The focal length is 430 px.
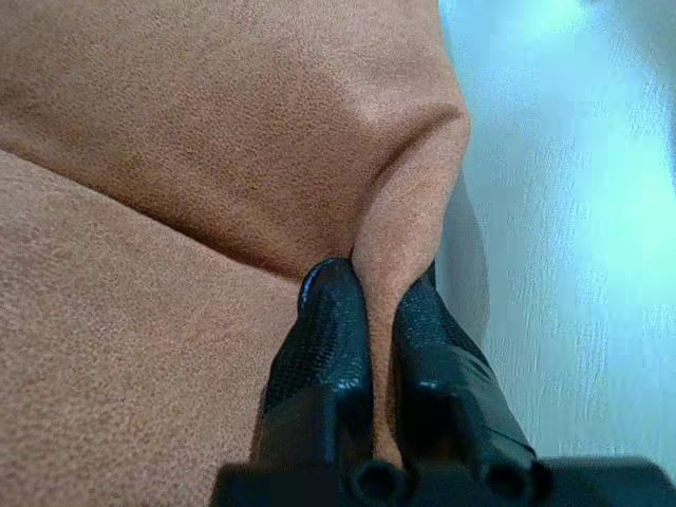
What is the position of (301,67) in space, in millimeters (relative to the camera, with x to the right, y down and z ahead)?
(-9, -44, 102)

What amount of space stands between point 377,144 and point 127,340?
67 mm

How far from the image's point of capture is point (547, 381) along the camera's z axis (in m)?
0.140

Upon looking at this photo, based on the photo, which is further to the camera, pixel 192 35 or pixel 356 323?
pixel 192 35

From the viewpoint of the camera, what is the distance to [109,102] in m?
0.100

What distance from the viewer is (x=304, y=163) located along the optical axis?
0.102m

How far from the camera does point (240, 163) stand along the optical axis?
10.1 cm

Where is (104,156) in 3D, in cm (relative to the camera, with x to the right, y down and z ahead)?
(-5.5, -2.2, 9.8)

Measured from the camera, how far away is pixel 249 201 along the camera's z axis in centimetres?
10.2

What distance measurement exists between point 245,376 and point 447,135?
0.237ft

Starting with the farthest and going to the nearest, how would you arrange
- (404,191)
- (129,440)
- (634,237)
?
(634,237) > (404,191) > (129,440)

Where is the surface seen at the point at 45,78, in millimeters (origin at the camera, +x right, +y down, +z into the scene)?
(-70, -41, 100)

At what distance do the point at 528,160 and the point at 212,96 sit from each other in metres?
0.138

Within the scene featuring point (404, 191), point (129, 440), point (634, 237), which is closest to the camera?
point (129, 440)

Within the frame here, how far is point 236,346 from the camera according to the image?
0.277 feet

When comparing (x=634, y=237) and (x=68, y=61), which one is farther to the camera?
(x=634, y=237)

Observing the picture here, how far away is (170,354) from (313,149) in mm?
55

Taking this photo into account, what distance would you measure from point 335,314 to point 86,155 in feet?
0.239

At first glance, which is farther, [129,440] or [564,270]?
[564,270]

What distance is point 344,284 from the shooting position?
0.244 ft

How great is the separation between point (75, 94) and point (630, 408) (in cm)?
16.5

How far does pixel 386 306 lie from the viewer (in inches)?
2.81

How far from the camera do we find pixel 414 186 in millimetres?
89
